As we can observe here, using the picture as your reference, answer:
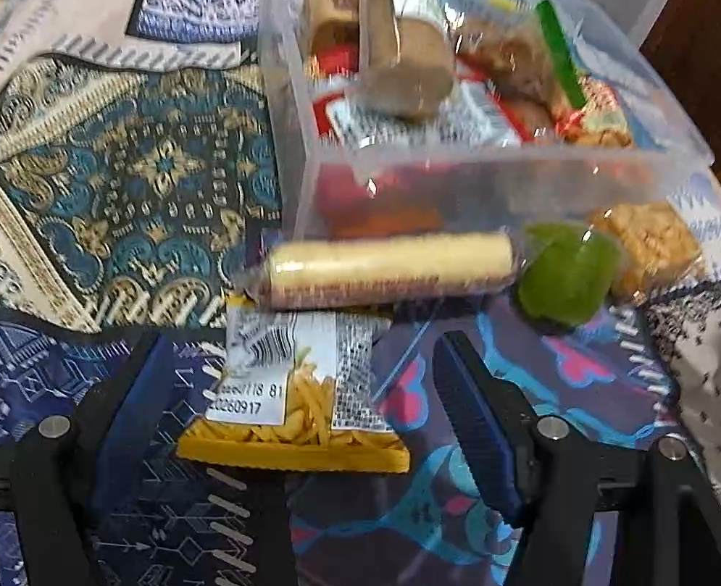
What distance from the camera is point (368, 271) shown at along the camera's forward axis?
0.150 metres

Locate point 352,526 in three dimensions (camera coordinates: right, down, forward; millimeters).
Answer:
(0, 81, 139)

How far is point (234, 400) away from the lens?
0.120 metres

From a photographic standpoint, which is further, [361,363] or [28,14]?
[28,14]

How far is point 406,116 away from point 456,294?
7.3 cm

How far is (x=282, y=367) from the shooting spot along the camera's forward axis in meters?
0.126

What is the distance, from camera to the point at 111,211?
0.614 feet

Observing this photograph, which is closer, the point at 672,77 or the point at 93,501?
the point at 93,501

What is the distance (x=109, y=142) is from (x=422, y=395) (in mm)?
206

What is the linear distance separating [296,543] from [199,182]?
0.164 metres

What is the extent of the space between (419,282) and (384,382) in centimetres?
4.2

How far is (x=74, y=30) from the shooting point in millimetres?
209

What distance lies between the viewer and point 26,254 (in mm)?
157

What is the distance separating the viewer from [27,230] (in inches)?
6.42

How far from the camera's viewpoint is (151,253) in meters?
0.177

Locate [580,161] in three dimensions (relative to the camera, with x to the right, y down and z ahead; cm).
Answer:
(9.5, -5.1, 16.7)

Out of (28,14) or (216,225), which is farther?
(28,14)
